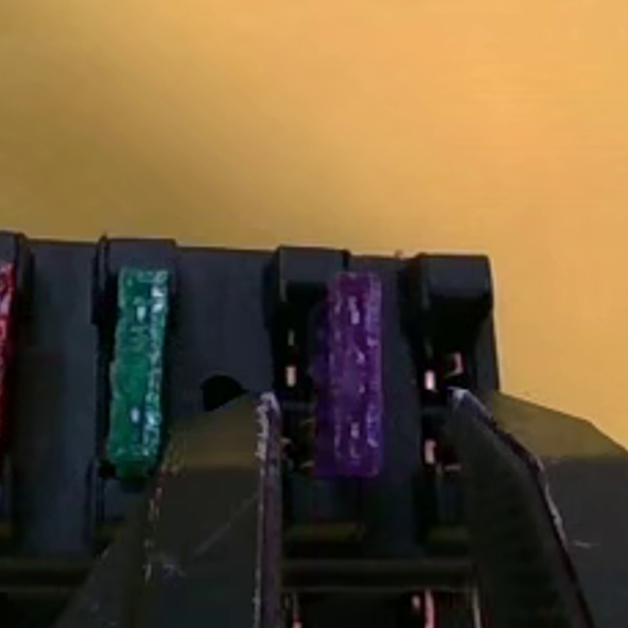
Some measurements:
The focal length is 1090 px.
1. wondering how long the purple fuse is
Use cm.
2.3 cm
2. Along the viewing direction, how far away is the purple fuse (cm)?
11.7 cm
